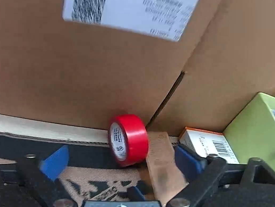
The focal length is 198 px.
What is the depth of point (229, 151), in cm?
21.2
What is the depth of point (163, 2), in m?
0.115
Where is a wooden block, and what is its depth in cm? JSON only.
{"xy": [160, 165], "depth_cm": 16.9}
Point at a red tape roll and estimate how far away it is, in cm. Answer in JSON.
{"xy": [129, 140], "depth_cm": 16.4}
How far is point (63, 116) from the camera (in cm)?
18.6
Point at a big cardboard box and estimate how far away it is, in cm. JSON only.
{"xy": [17, 25], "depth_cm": 11.6}
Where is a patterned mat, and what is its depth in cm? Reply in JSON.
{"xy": [97, 178], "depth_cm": 16.8}
